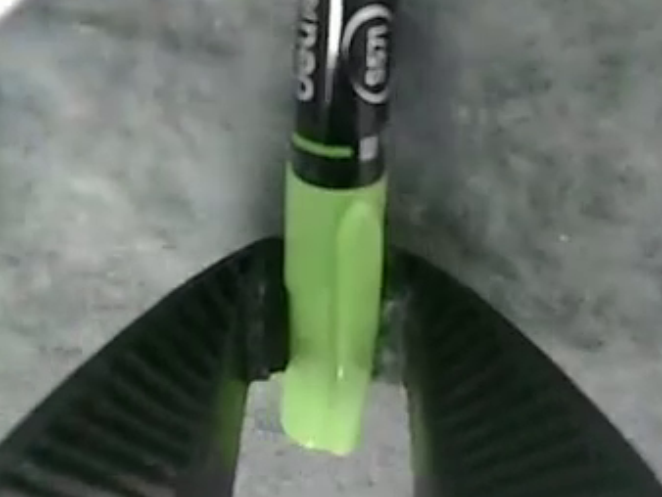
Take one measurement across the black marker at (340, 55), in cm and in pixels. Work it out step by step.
Physical size ≈ 1.1 cm
Endpoints: (293, 53), (391, 58)
Size in the image = √((391 − 293)² + (58 − 53)²) = 98 px
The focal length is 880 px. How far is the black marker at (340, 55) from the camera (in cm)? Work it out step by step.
Distance from the camera = focal length × physical size / size in the image = 880 × 1.1 / 98 = 9.9 cm
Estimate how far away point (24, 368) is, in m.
0.128
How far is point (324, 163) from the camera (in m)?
0.102
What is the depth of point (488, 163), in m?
0.110
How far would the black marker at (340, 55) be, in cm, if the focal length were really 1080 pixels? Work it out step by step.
Distance from the camera = focal length × physical size / size in the image = 1080 × 1.1 / 98 = 12.1 cm
